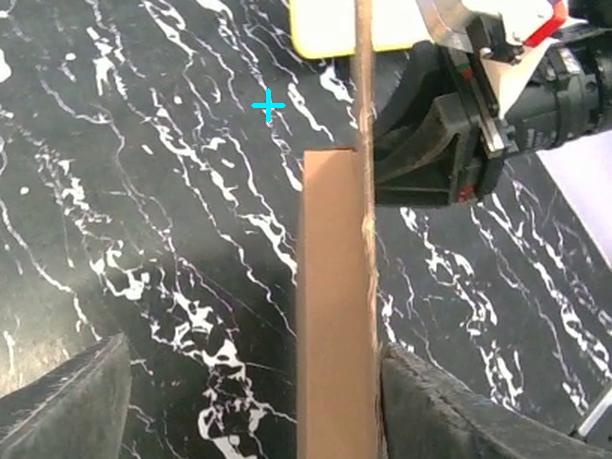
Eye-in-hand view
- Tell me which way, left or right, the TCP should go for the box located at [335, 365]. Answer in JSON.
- {"answer": "right"}
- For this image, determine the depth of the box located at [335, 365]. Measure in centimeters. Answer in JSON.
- {"answer_cm": 15.9}
